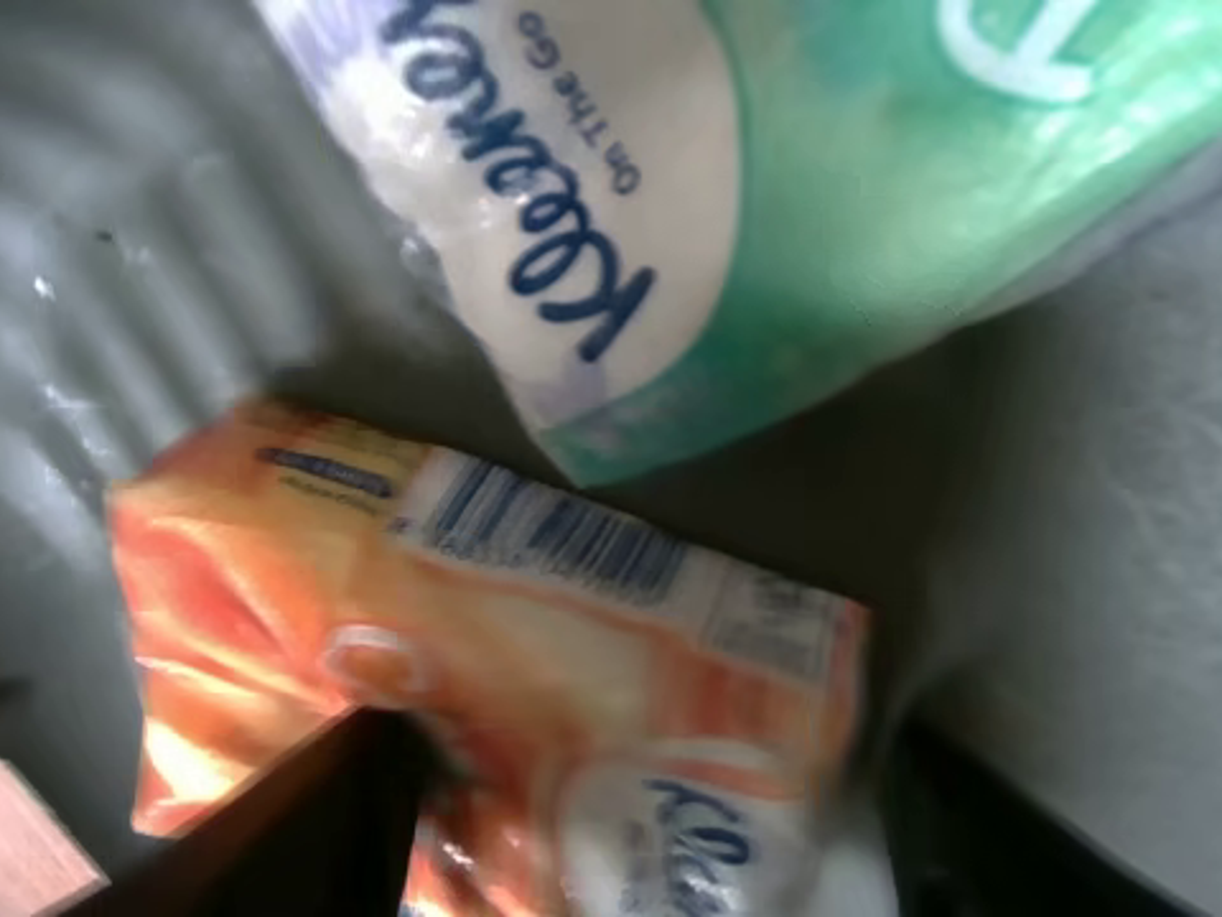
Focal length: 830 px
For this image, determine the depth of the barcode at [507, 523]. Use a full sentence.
The barcode at [507, 523] appears at a camera distance of 3.1in.

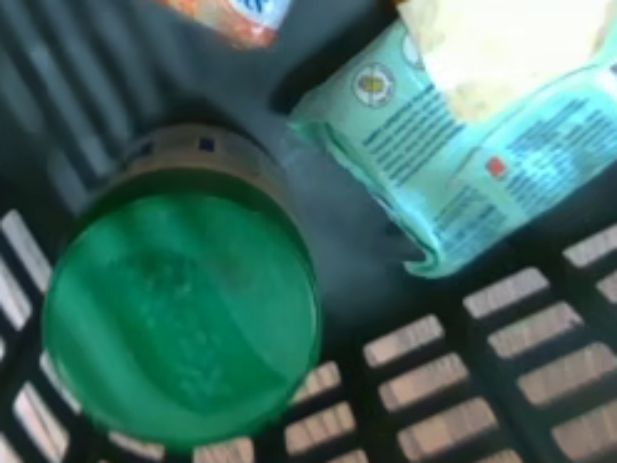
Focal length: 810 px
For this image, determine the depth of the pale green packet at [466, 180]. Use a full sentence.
The pale green packet at [466, 180] appears at a camera distance of 9.2in.

